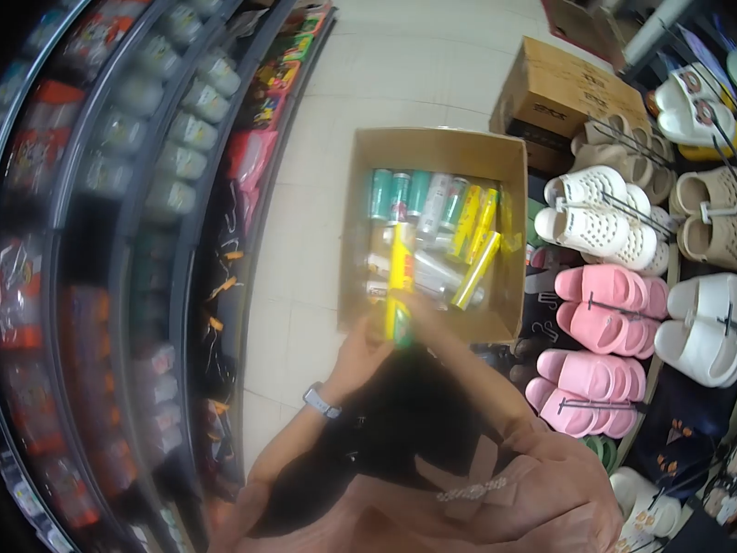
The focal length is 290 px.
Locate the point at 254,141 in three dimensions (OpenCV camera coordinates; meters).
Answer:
(-0.565, -0.665, 1.205)

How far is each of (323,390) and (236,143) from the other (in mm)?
1293

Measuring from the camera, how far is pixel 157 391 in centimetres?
86.5

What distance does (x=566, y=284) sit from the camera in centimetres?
62.3

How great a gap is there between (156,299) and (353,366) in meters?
0.943

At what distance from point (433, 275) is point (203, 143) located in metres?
0.971

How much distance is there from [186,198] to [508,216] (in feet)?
3.658

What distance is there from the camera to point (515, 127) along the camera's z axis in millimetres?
826

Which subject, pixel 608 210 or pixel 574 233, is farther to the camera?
pixel 574 233

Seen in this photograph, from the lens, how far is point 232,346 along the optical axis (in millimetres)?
1335

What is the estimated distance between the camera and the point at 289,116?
52.69 inches

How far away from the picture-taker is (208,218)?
108.0 centimetres

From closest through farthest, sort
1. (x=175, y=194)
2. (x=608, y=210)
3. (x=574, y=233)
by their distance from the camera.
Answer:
(x=608, y=210) → (x=574, y=233) → (x=175, y=194)

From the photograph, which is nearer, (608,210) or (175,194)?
(608,210)

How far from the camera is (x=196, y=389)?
3.650ft

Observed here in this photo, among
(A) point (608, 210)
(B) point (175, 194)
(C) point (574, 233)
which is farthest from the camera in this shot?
(B) point (175, 194)

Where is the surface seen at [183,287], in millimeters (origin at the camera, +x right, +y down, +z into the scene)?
(-754, 36, 980)

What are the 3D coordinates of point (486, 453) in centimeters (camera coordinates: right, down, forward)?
(10.1, 15.2, 19.5)

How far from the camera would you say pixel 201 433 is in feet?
3.694

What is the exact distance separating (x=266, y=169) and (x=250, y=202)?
18.5 cm

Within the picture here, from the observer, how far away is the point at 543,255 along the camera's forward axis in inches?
40.12

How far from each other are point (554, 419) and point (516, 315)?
0.995 ft
